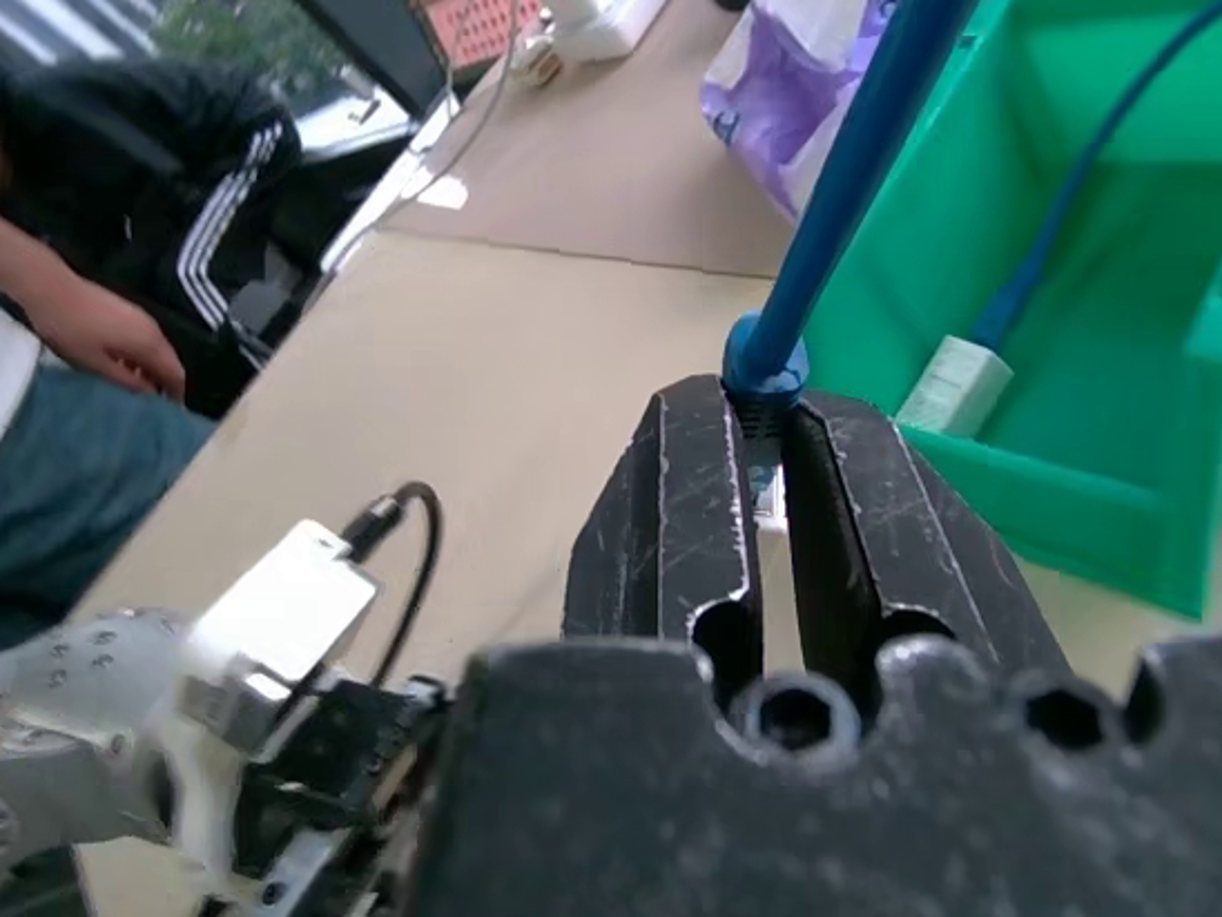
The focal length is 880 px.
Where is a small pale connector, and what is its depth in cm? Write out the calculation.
Pixel: (953, 387)
Opposite edges: (923, 374), (989, 416)
Apparent size = sqrt((989 - 923)^2 + (416 - 374)^2) = 78 px
Physical size: about 2.4 cm
Depth = focal length * physical size / apparent size = 880 * 2.4 / 78 = 27.1 cm
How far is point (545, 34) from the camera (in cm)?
66.8
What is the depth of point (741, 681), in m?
0.066
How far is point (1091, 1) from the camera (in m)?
0.256
